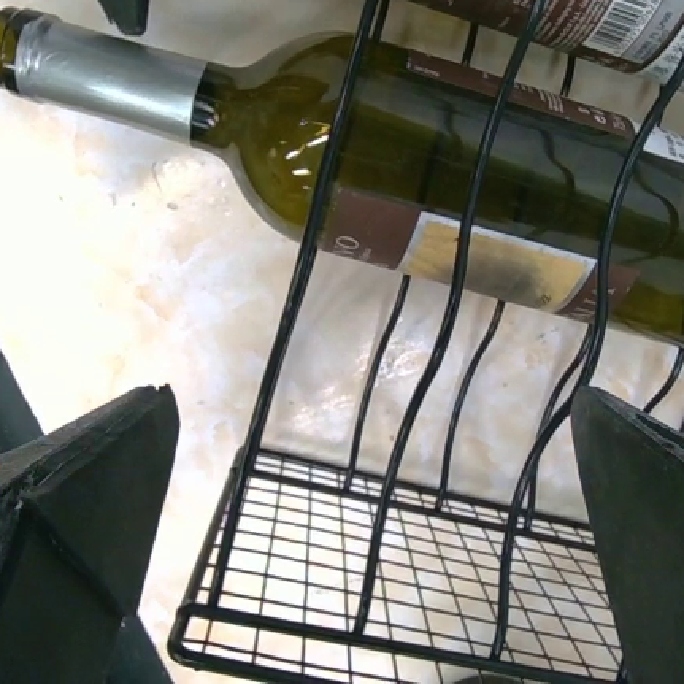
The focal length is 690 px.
distance from camera to the rack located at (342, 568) = 32.1 cm.
left or right from the gripper to the rack = Left.
the wine bottle located at (253, 113) L/R of the jaws = Left.
forward reach from the gripper tips to the wine bottle located at (253, 113) = 10.9 cm.
